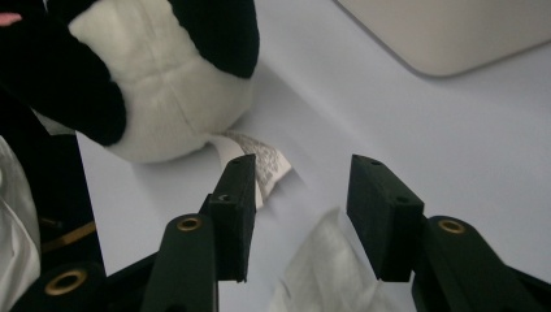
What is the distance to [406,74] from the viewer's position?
10.32 inches

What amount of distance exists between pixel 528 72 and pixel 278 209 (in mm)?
245

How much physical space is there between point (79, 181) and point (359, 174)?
0.38m

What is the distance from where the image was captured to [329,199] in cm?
20.2

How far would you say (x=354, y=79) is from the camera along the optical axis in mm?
268

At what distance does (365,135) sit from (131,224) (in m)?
0.20

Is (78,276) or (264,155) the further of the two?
(264,155)

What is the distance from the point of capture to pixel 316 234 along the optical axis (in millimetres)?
189

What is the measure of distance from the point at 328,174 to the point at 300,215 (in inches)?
1.50

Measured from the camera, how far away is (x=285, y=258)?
0.18m

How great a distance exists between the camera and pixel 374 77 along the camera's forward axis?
266 mm

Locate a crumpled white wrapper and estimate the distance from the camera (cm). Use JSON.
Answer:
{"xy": [325, 267], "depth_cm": 17.6}

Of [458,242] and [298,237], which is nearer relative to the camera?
[458,242]

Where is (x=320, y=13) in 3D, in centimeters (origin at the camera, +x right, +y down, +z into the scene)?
(5.5, -17.4, 34.5)

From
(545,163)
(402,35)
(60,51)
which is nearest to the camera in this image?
(60,51)

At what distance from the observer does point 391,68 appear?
0.27 meters

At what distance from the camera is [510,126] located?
213mm

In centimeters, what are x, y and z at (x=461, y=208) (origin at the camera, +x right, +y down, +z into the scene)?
(12.2, 3.5, 18.4)
